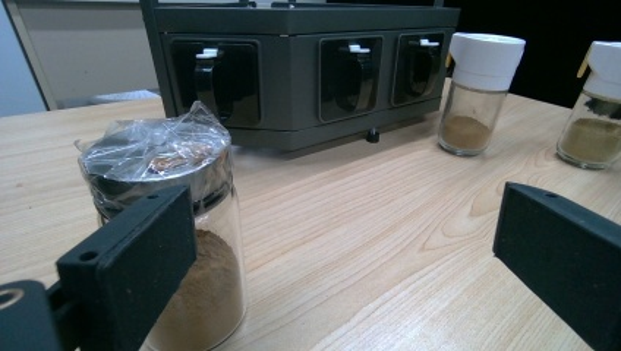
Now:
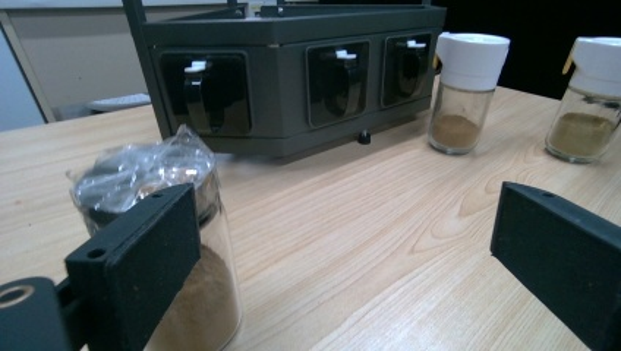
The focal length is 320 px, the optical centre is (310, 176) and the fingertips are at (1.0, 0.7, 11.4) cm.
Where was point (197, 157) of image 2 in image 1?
[211, 134]
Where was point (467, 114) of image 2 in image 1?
[478, 116]
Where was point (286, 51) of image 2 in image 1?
[299, 42]
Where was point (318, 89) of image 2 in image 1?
[329, 83]
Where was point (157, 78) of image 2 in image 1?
[167, 65]
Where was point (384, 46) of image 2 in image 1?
[397, 42]
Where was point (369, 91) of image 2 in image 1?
[380, 88]
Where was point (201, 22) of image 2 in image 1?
[214, 8]
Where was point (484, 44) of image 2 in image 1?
[499, 43]
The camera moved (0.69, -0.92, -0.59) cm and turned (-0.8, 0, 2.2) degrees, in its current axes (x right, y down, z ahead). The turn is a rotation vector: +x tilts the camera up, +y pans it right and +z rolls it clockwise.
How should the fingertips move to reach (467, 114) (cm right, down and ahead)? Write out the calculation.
Match in image 1: (478, 116)
Lens distortion: small
With the camera's turn undone = (478, 116) rotated by (0.8, 0, -2.2) degrees = (476, 105)
Shift in x = 476 − 467 = 9 px, too small to triangulate
Depth ≈ 32.4 cm
Right of the camera ≈ 16.1 cm
Down from the camera ≈ -6.3 cm
Offset = (right, down, depth) − fingertips = (16.1, -6.3, 32.4) − (1.0, 0.7, 11.4) = (15.1, -7.0, 21.0) cm
If I closed now, would that point be between the fingertips? no
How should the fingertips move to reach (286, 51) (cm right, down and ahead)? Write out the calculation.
Match in image 1: (299, 42)
Lens distortion: small
With the camera's turn undone = (299, 42) rotated by (0.8, 0, -2.2) degrees = (294, 37)
Shift in y = 37 − 51 = -14 px
Pixels from centre = 37 − 176 = -139 px
Depth = (focal length × move down − pixels from centre × move ahead) / shift = (320 × (-0.92) − (-139) × (-0.59)) / (-14) = (-294.4 − 82.01) / (-14) = -376.41 / (-14) = 26.9 cm
Right of the camera = (x − centre x) × depth / focal length = (286 − 310) × 26.9 / 320 = -2.0 cm
Down from the camera = (y − centre y) × depth / focal length = (51 − 176) × 26.9 / 320 = -10.5 cm
Offset = (right, down, depth) − fingertips = (-2.0, -10.5, 26.9) − (1.0, 0.7, 11.4) = (-3.0, -11.2, 15.5) cm
If I closed now, would that point be between the fingertips? no
